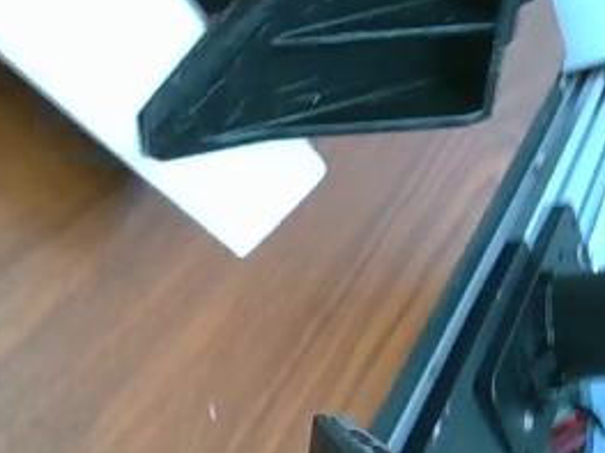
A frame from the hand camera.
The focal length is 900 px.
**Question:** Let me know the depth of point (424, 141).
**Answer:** Around 46.4 cm

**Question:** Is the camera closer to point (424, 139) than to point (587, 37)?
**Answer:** Yes

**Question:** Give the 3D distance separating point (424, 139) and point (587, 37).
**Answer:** Around 35.2 cm

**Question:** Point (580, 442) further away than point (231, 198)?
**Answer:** Yes

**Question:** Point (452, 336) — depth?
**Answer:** Around 45.9 cm

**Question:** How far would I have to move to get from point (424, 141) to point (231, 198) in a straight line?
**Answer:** Around 24.8 cm

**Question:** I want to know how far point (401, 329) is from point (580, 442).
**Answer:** Around 20.2 cm

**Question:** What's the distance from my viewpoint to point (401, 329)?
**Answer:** Around 41.2 cm

